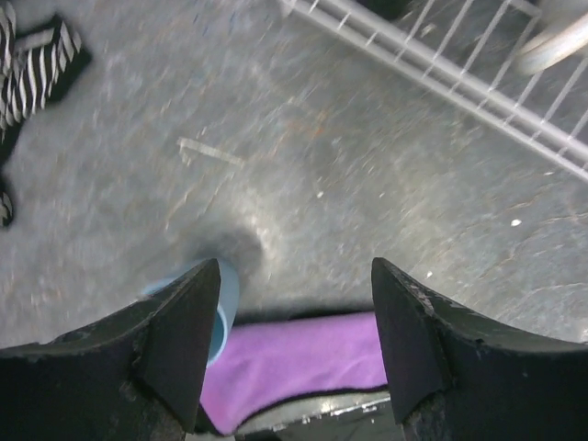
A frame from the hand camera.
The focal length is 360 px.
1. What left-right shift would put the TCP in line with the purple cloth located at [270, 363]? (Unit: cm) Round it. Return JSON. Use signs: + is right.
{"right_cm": -3}
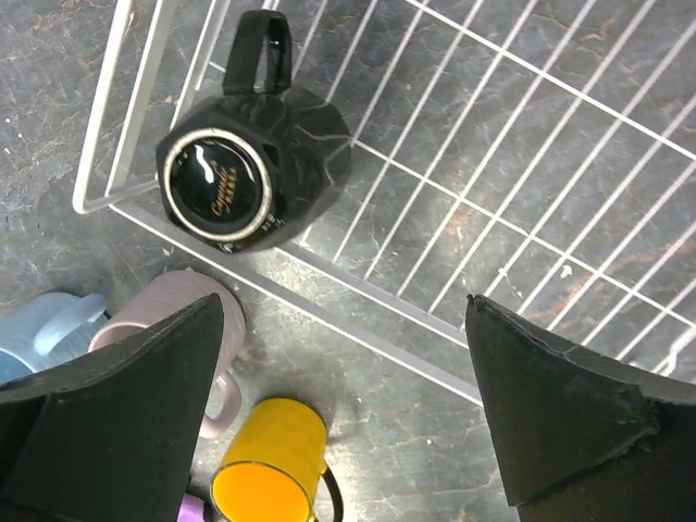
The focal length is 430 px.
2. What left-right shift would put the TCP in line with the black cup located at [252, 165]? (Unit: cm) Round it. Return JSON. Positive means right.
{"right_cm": -4}
